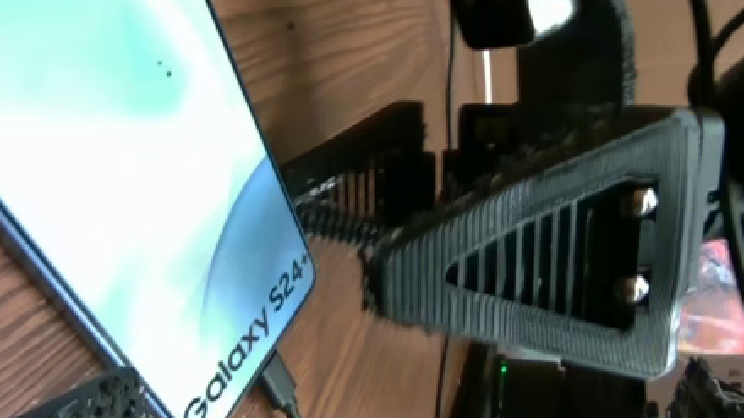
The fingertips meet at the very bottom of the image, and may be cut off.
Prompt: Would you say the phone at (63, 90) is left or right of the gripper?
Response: left

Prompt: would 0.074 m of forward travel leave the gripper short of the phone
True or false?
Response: false

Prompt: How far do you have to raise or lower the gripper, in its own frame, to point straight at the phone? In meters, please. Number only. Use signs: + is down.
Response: -0.044

